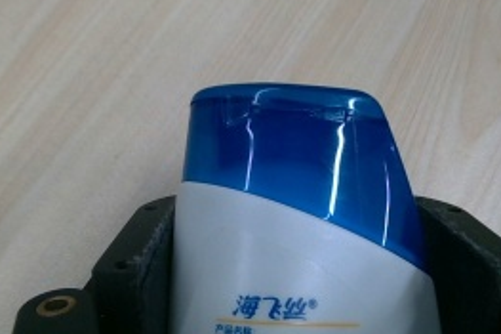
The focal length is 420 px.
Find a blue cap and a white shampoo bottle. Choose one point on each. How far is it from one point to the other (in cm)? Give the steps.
Blue cap: at (305, 161), depth ≈ 7.5 cm
White shampoo bottle: at (305, 292), depth ≈ 7.1 cm
Offset across the image ≈ 2.3 cm
Depth offset = 7.5 - 7.1 = 0.4 cm
Straight-line distance = √(offset across the image² + depth offset²) = √(2.3² + 0.4²) = 2.3 cm
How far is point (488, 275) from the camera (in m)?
0.071
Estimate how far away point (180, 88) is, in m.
0.146
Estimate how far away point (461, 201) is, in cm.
14.1
